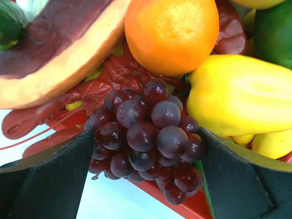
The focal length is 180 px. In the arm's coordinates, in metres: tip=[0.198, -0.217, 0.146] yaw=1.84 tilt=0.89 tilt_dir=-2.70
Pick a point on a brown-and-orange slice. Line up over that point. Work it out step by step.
Brown-and-orange slice: at (59, 59)
Spot straight below the gripper: (145, 128)
Error right in the picture ~ -0.086 m
Error up in the picture ~ 0.064 m
Picture right, in the arm's axes = (cos(yaw), sin(yaw)) = (cos(1.84), sin(1.84)) = (-0.266, 0.964)
Picture up, in the arm's axes = (-sin(yaw), cos(yaw)) = (-0.964, -0.266)
Move = error right * picture right + error up * picture up = -0.086 * (-0.266, 0.964) + 0.064 * (-0.964, -0.266) = (-0.039, -0.100) m
Goal = tip + move = (0.198, -0.217) + (-0.039, -0.100) = (0.159, -0.317) m
Distance to move = sqrt((-0.039)**2 + (-0.100)**2) = 0.107 m
Already lined up (within 0.02 m)? 0.107 >= 0.02, so no
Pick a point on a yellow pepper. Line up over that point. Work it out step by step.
Yellow pepper: at (237, 100)
Spot straight below the gripper: (145, 128)
Error right in the picture ~ 0.074 m
Error up in the picture ~ 0.022 m
Picture right, in the arm's axes = (cos(yaw), sin(yaw)) = (cos(1.84), sin(1.84)) = (-0.266, 0.964)
Picture up, in the arm's axes = (-sin(yaw), cos(yaw)) = (-0.964, -0.266)
Move = error right * picture right + error up * picture up = 0.074 * (-0.266, 0.964) + 0.022 * (-0.964, -0.266) = (-0.041, 0.065) m
Goal = tip + move = (0.198, -0.217) + (-0.041, 0.065) = (0.157, -0.152) m
Distance to move = sqrt((-0.041)**2 + 0.065**2) = 0.077 m
Already lined up (within 0.02 m)? 0.077 >= 0.02, so no
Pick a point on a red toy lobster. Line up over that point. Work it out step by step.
Red toy lobster: at (119, 78)
Spot straight below the gripper: (145, 128)
Error right in the picture ~ -0.037 m
Error up in the picture ~ 0.049 m
Picture right, in the arm's axes = (cos(yaw), sin(yaw)) = (cos(1.84), sin(1.84)) = (-0.266, 0.964)
Picture up, in the arm's axes = (-sin(yaw), cos(yaw)) = (-0.964, -0.266)
Move = error right * picture right + error up * picture up = -0.037 * (-0.266, 0.964) + 0.049 * (-0.964, -0.266) = (-0.037, -0.049) m
Goal = tip + move = (0.198, -0.217) + (-0.037, -0.049) = (0.161, -0.266) m
Distance to move = sqrt((-0.037)**2 + (-0.049)**2) = 0.061 m
Already lined up (within 0.02 m)? 0.061 >= 0.02, so no
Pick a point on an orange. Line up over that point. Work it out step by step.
Orange: at (170, 32)
Spot straight below the gripper: (145, 128)
Error right in the picture ~ 0.023 m
Error up in the picture ~ 0.069 m
Picture right, in the arm's axes = (cos(yaw), sin(yaw)) = (cos(1.84), sin(1.84)) = (-0.266, 0.964)
Picture up, in the arm's axes = (-sin(yaw), cos(yaw)) = (-0.964, -0.266)
Move = error right * picture right + error up * picture up = 0.023 * (-0.266, 0.964) + 0.069 * (-0.964, -0.266) = (-0.073, 0.004) m
Goal = tip + move = (0.198, -0.217) + (-0.073, 0.004) = (0.125, -0.213) m
Distance to move = sqrt((-0.073)**2 + 0.004**2) = 0.073 m
Already lined up (within 0.02 m)? 0.073 >= 0.02, so no
